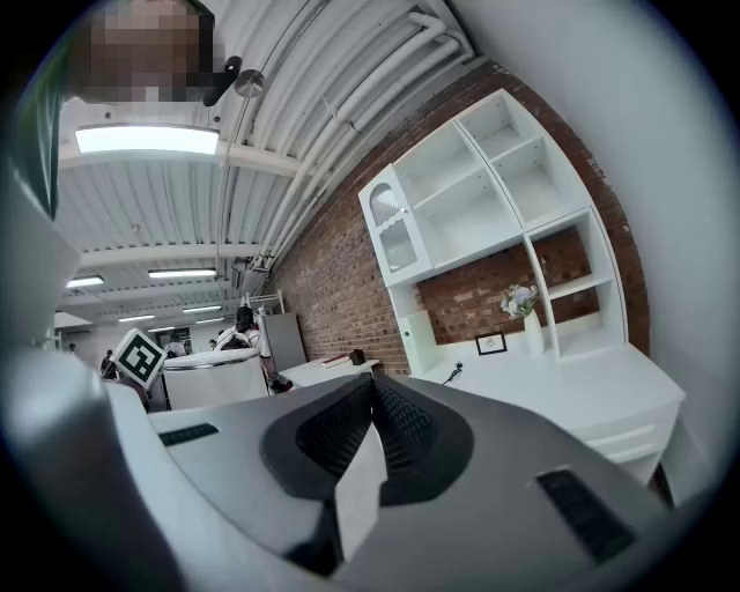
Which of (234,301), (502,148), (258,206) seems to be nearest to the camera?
(502,148)

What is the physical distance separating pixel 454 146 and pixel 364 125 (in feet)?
2.60

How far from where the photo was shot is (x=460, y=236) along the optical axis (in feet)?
3.02

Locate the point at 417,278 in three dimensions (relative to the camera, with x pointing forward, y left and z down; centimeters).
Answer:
(96.8, -26.1, -5.7)

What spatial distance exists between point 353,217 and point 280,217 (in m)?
1.01

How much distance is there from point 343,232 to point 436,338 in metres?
1.33

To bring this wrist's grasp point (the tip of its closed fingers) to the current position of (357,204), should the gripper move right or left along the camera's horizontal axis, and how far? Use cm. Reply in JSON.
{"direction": "left", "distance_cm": 12.8}

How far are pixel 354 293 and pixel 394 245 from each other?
0.87 metres

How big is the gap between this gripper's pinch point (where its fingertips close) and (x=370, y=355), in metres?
1.61

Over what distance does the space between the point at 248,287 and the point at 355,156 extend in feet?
13.57

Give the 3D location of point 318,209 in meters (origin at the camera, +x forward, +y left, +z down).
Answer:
(2.097, 0.689, -1.012)

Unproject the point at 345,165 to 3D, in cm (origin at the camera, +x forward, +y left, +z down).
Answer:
(151.2, 26.4, -120.8)

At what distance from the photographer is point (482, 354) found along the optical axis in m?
0.84

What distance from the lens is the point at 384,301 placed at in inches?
56.76

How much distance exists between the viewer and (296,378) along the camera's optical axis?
1487 millimetres

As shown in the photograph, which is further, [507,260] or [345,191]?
[345,191]

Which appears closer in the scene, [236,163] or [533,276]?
[533,276]

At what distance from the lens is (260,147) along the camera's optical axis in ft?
4.35

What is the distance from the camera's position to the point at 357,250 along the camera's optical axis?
1.63 metres

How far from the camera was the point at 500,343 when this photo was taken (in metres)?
0.78

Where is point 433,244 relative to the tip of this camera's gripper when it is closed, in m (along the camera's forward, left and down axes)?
(0.781, -0.332, -0.285)

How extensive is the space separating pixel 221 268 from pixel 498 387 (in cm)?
487.2

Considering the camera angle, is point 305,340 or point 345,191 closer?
point 345,191

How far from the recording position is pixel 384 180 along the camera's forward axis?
931 millimetres

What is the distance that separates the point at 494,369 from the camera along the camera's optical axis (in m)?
0.66

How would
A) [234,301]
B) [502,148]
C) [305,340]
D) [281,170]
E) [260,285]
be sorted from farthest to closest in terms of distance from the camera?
[234,301] → [260,285] → [305,340] → [281,170] → [502,148]

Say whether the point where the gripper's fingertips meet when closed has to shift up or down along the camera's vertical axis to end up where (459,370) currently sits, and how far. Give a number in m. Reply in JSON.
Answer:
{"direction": "down", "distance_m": 0.361}
